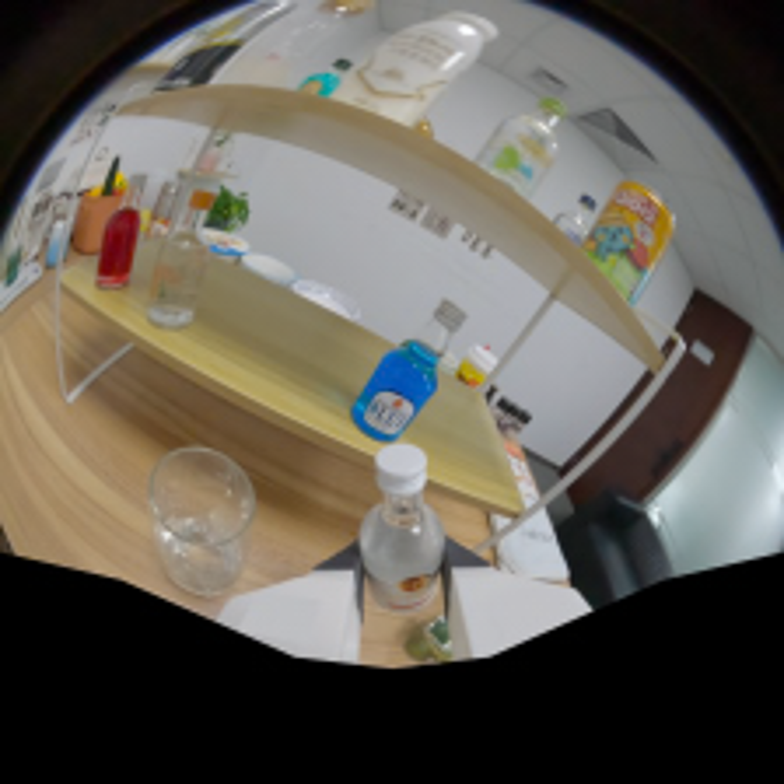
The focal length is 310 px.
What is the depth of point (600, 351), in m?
2.087
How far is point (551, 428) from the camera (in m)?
2.498
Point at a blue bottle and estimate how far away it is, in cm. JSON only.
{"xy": [407, 376], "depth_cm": 18.1}
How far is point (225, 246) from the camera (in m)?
0.472
